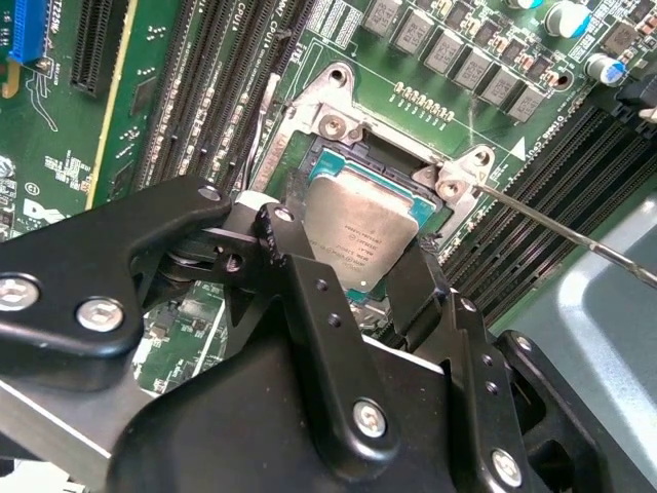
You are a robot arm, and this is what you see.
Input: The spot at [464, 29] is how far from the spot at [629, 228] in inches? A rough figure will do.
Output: approximately 4 inches
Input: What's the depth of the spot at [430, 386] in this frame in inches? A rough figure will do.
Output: approximately 3 inches
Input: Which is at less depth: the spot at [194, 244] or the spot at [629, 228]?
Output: the spot at [194, 244]
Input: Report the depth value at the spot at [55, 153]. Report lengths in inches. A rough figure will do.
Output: approximately 6 inches
